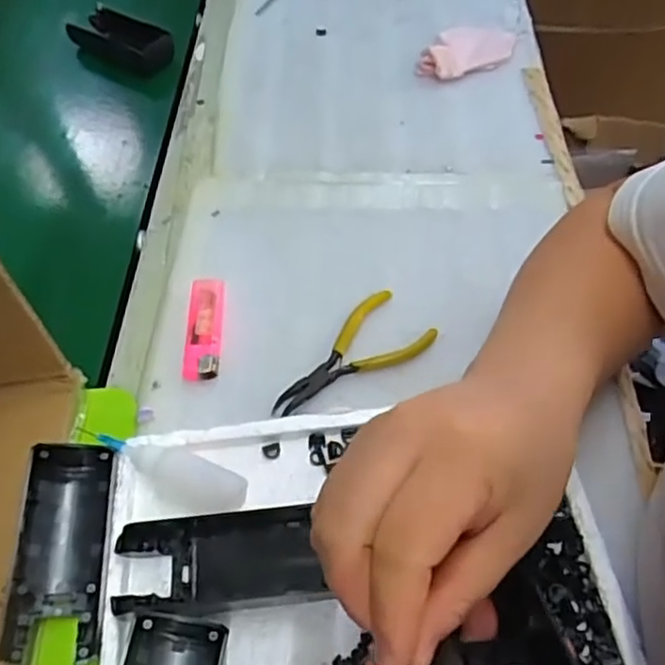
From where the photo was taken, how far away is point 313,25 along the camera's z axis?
0.680m

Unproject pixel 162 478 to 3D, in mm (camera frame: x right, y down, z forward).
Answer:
(-91, 79, 357)

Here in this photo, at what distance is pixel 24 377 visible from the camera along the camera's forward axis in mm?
410

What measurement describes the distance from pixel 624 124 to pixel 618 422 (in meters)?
0.805

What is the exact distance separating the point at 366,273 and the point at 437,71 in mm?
242

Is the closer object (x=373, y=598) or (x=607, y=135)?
(x=373, y=598)

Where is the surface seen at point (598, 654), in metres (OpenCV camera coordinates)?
(0.128, 0.154, 0.310)

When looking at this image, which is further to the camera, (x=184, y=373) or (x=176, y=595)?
(x=184, y=373)

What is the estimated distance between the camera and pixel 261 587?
336 millimetres

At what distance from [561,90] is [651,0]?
0.230 meters

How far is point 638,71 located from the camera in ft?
4.274

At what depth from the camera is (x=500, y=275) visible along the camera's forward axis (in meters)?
0.476

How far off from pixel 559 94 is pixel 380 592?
50.95 inches

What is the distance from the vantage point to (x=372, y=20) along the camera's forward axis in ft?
2.232

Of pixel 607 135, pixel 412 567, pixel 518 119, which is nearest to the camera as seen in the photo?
pixel 412 567

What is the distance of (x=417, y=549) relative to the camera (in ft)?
0.663

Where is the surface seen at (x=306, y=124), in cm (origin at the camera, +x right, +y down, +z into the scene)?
(-2.2, -17.7, 57.7)

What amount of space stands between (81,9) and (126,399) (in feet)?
1.743

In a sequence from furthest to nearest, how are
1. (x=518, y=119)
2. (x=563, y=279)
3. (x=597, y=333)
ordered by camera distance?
(x=518, y=119) → (x=563, y=279) → (x=597, y=333)

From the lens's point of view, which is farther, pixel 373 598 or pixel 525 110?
pixel 525 110

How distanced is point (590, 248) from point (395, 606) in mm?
242

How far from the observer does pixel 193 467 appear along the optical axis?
0.358 metres

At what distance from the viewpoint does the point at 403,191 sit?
1.742 ft
